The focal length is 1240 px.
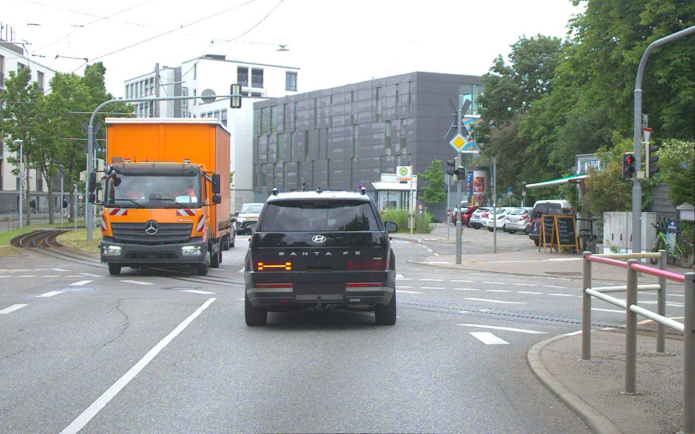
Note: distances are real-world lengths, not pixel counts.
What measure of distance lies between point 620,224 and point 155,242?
15.3 meters

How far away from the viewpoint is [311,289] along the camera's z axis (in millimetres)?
14311

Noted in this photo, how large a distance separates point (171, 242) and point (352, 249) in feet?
44.7

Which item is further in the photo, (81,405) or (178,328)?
(178,328)

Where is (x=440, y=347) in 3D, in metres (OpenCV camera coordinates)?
(1.00, 1.41, 13.01)

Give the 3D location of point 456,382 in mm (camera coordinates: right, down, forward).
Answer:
(923, 1396, 10268)

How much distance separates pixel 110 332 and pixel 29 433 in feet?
23.0

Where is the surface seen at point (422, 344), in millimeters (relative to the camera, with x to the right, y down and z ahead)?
(838, 1413, 13376)

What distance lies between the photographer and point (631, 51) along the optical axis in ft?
135

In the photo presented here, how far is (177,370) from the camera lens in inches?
454

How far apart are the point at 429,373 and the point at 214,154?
62.4 feet

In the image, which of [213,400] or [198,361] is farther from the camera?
[198,361]

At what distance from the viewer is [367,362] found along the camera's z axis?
11.7m

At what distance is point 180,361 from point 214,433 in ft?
13.0

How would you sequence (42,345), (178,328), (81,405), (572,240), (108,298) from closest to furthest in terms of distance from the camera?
(81,405)
(42,345)
(178,328)
(108,298)
(572,240)

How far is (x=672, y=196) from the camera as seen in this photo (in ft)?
116

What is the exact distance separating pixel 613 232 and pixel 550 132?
31507 millimetres

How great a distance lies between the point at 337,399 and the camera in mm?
9431

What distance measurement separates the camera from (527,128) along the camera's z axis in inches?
3066

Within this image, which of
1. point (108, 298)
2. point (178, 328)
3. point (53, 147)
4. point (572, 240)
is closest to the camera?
point (178, 328)

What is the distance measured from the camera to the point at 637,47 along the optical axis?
41.1 m

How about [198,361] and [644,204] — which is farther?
[644,204]

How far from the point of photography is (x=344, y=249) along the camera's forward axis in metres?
14.3
